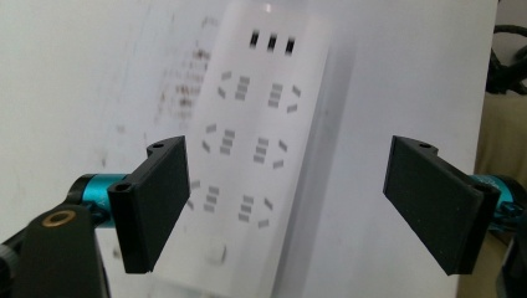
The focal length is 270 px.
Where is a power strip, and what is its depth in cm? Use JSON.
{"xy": [256, 102], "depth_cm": 19.9}
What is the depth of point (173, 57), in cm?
23.9
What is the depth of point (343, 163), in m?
0.216
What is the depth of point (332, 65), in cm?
23.0
